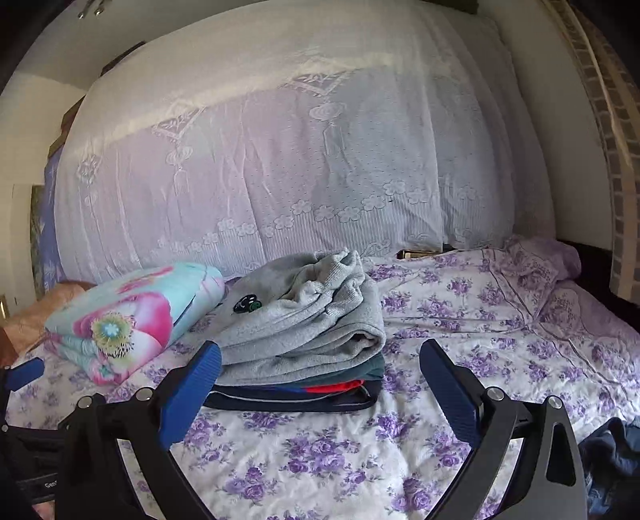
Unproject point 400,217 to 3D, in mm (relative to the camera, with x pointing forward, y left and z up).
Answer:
(538, -182, 127)

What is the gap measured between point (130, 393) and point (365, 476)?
36.1cm

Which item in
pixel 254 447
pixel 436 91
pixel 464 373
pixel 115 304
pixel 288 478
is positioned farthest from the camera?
pixel 436 91

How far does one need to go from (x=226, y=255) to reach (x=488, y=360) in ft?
2.190

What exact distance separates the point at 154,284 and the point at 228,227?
257 millimetres

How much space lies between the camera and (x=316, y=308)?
273mm

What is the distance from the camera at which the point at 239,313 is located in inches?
12.84

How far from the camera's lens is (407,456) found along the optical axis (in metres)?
0.195

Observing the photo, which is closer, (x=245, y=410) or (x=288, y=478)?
(x=288, y=478)

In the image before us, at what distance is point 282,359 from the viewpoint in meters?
0.278

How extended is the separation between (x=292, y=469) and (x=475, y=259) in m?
0.565

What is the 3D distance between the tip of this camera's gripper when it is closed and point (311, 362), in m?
0.150

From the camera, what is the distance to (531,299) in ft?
1.348

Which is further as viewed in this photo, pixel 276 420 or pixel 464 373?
pixel 276 420

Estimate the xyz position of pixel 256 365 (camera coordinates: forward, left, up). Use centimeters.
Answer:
(27.3, 7.7, -11.1)

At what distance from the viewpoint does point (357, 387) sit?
0.287 meters

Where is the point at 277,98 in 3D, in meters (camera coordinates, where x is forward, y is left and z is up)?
(0.546, 0.121, 0.480)

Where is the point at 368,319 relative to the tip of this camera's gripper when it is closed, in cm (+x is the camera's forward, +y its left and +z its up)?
(12.4, -4.9, -1.3)

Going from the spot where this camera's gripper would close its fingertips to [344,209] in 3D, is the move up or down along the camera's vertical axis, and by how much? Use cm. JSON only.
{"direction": "up", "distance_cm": 18.5}

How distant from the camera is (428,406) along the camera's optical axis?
26.2cm

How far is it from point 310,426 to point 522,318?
47.6 centimetres

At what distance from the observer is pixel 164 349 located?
15.96 inches

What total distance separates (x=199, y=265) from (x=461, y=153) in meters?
0.752

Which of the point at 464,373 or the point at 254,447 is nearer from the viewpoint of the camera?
the point at 464,373

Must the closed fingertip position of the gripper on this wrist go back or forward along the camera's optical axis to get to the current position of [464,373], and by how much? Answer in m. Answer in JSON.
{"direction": "back", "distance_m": 0.050}

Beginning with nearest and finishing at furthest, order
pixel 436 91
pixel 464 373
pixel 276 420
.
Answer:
pixel 464 373 < pixel 276 420 < pixel 436 91

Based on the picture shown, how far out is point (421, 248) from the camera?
556 millimetres
